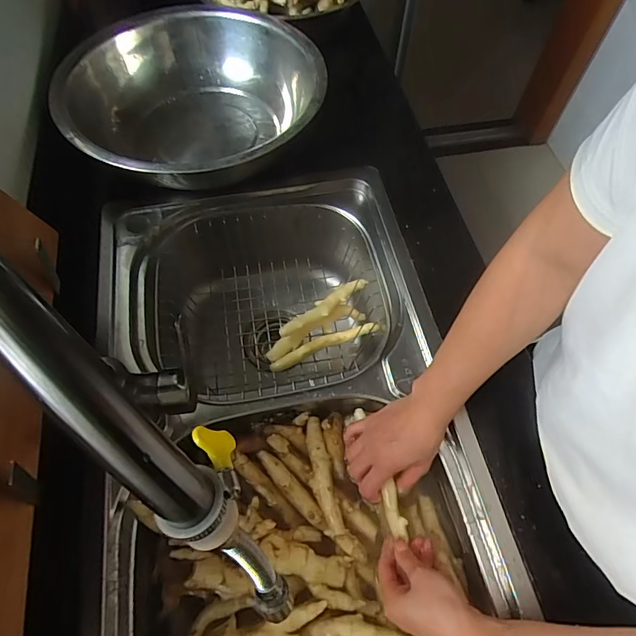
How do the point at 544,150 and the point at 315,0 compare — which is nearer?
the point at 315,0

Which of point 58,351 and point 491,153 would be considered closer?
point 58,351

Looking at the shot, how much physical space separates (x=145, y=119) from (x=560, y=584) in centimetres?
82.5

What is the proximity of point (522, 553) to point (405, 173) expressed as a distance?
0.51m

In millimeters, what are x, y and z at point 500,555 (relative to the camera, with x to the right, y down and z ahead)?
(179, 233, 449)

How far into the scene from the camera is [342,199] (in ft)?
2.28

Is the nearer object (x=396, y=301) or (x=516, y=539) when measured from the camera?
(x=516, y=539)

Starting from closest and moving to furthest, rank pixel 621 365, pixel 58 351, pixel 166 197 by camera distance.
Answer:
pixel 58 351, pixel 621 365, pixel 166 197

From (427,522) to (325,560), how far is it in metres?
0.12

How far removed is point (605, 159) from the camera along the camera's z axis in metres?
0.28

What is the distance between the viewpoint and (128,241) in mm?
637

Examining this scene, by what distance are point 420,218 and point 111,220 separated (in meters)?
0.44

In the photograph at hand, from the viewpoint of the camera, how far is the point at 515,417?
0.49 metres

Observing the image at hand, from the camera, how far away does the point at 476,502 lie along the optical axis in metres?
0.48

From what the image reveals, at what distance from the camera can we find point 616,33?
1636 millimetres

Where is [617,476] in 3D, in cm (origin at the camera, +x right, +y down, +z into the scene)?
(20.3, 10.7, 30.7)

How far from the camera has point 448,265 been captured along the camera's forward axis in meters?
0.59

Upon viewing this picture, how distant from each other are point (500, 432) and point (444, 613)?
0.18m

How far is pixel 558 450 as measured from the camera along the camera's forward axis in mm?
398

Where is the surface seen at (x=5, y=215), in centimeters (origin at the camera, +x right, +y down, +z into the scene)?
(-30.2, -9.9, 43.6)

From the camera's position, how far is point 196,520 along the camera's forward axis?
19.3cm

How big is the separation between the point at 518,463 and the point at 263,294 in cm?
45.6

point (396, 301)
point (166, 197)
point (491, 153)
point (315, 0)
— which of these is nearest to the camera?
point (396, 301)
